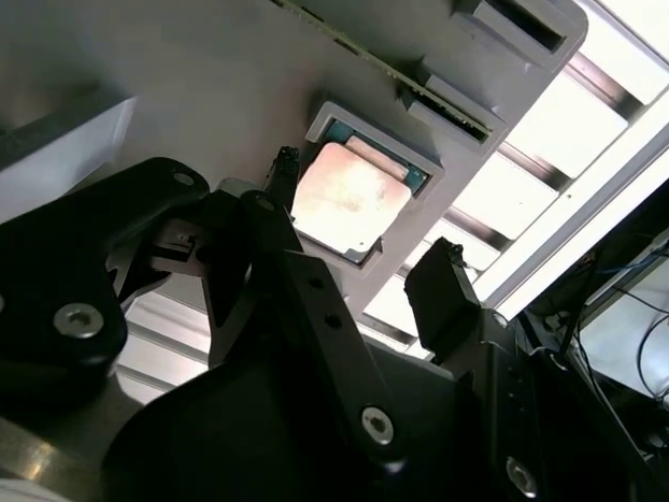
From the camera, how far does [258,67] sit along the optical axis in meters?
0.166

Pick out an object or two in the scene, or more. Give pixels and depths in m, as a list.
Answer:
- cpu [350,200]: 0.180 m

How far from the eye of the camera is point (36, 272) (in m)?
0.065

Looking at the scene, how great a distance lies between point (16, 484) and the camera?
5.4 cm

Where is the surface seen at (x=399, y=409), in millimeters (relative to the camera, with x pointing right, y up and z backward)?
(10, -25, -69)

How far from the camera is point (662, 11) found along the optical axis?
0.523 ft

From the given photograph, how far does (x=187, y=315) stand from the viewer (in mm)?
247

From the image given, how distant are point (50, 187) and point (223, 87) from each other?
74 mm

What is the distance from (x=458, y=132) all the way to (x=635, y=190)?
10.8 centimetres

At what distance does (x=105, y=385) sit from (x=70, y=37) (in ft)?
0.514

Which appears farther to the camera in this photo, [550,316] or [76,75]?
[550,316]

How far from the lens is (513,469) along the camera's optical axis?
2.68 inches

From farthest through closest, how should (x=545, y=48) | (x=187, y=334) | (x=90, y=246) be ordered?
(x=187, y=334) → (x=545, y=48) → (x=90, y=246)

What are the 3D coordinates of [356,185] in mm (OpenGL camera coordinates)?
(9, 27, -177)

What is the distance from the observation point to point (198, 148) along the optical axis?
0.605 ft

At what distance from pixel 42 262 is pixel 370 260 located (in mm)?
147

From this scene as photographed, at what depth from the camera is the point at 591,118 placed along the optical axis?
0.182 meters

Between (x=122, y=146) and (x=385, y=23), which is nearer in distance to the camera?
(x=385, y=23)
